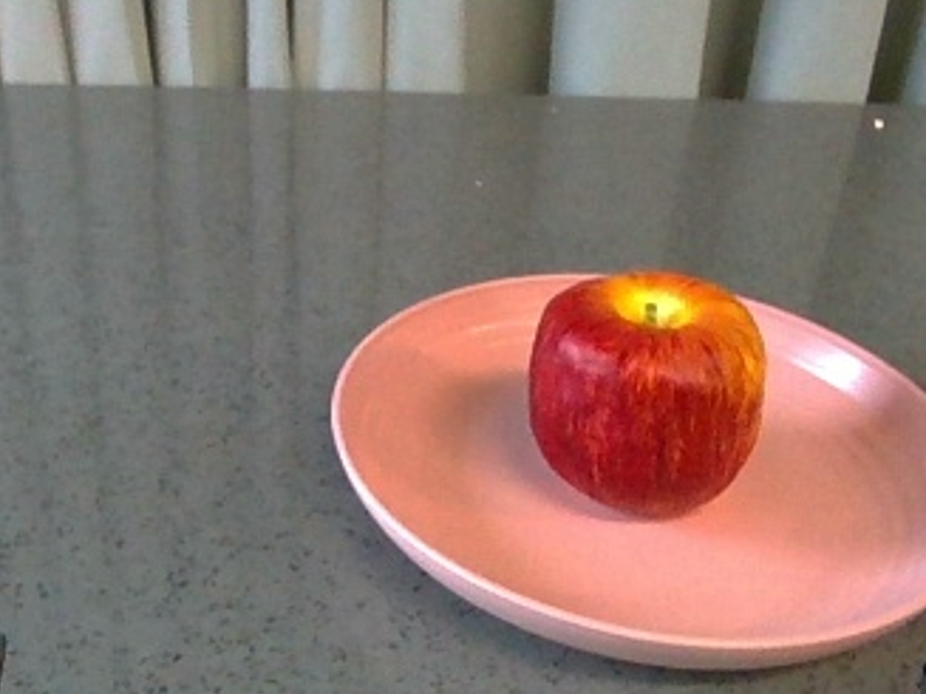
> As a diptych made by cutting this image in two, which panel shows the apple, left or right?
right
> To keep a napkin apart from the apple, which side of the photo, left or right, should it be placed on?
left
> Suppose you trimmed away the right half of the picture. Would most of the plate at (822, 550) remain?
no
